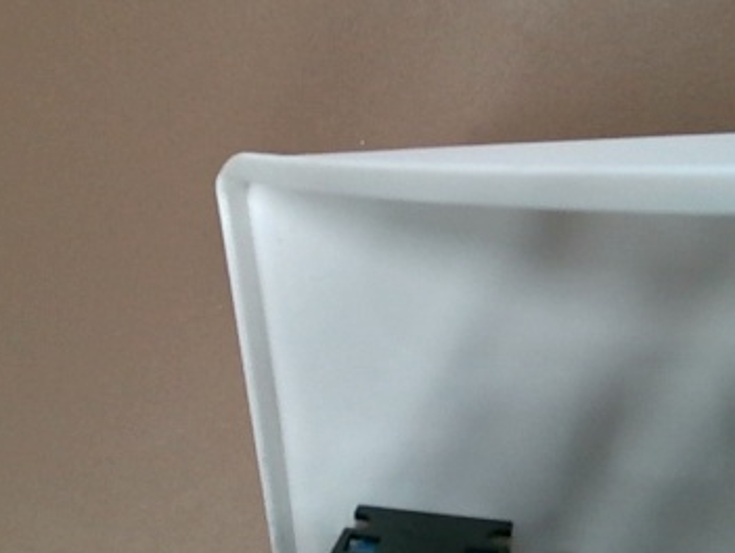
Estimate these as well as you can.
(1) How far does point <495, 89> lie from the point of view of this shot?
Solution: approximately 27.7 centimetres
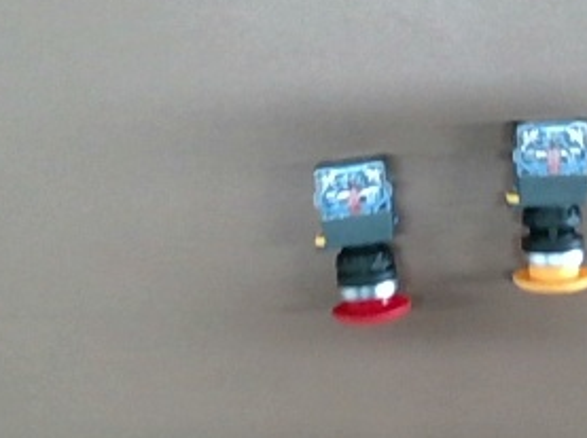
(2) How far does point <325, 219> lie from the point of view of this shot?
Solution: approximately 38.0 centimetres
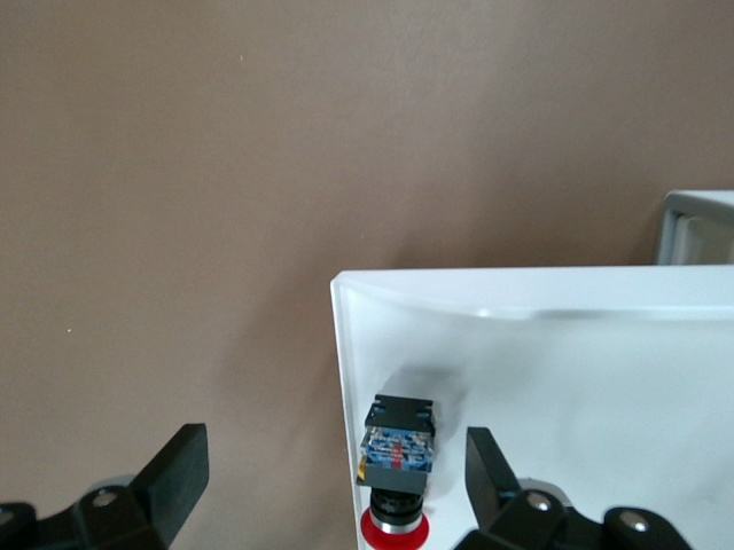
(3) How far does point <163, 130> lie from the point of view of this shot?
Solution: approximately 37.2 centimetres
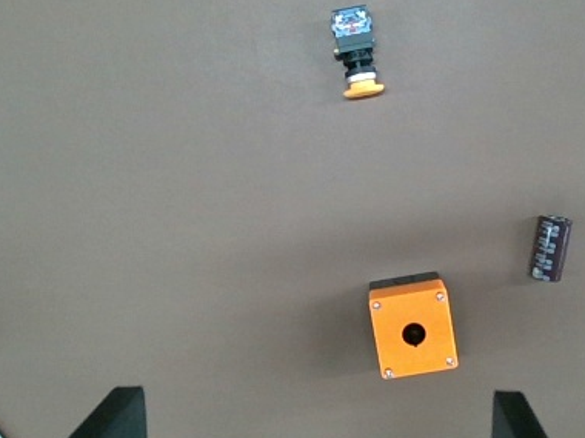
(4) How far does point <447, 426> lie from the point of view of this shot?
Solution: approximately 62.4 centimetres
